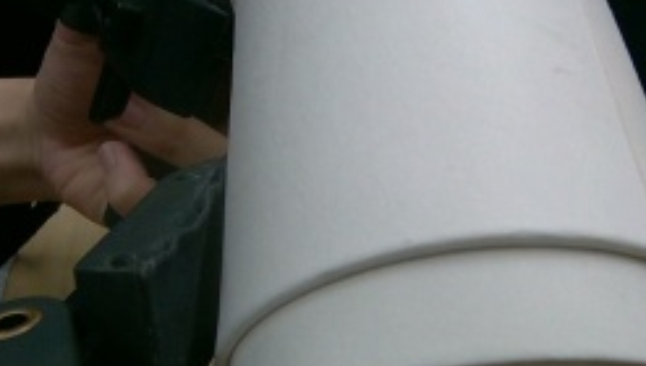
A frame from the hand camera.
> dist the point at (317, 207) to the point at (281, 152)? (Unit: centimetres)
Approximately 1.1 centimetres.
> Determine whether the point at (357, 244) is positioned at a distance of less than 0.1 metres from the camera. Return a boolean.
True
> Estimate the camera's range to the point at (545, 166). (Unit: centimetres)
Approximately 5.8 centimetres.
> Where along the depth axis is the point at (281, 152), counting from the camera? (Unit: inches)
Approximately 2.8 inches.
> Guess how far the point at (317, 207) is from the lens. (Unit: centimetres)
Approximately 6.2 centimetres.
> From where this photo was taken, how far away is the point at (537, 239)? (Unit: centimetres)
Approximately 5.3 centimetres.
